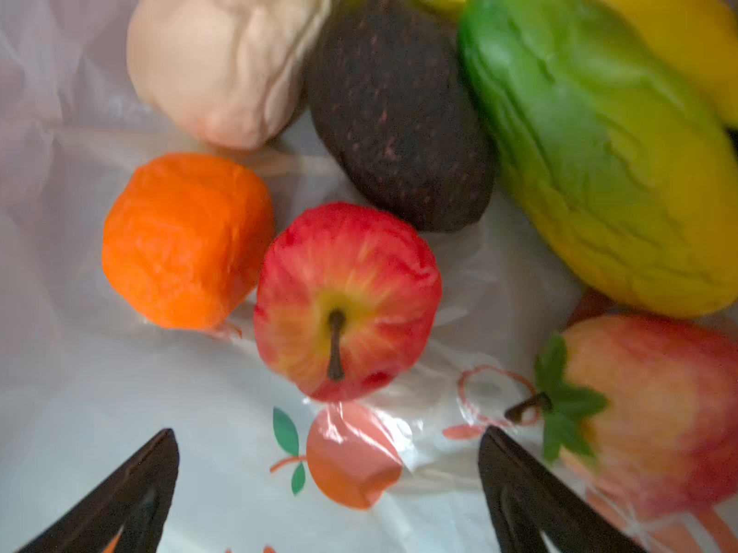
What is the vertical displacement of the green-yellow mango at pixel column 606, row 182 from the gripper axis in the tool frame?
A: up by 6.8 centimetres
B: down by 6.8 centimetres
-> A
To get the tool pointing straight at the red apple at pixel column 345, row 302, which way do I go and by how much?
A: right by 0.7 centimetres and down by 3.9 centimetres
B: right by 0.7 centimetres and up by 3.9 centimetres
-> B
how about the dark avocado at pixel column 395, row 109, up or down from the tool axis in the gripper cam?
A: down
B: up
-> B
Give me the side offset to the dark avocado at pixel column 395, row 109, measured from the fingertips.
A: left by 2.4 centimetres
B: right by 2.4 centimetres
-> B
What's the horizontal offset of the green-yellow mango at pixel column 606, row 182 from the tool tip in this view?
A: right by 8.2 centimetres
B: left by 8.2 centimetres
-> A
